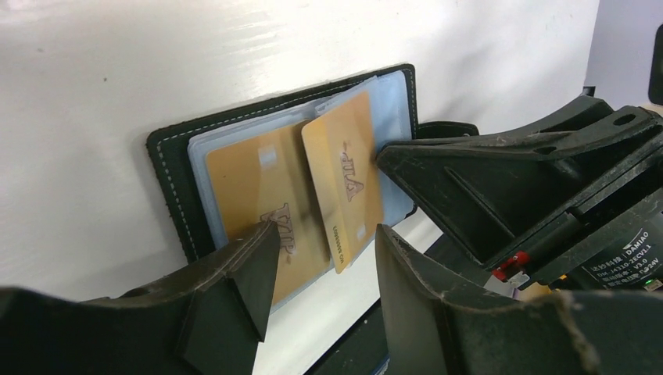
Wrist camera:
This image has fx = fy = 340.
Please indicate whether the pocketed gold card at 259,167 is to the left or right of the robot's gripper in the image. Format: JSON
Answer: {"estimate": "left"}
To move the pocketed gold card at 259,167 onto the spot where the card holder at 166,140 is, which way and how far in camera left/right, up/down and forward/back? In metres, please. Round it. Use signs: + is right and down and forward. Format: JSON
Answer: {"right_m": -0.03, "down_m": -0.01, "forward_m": -0.03}
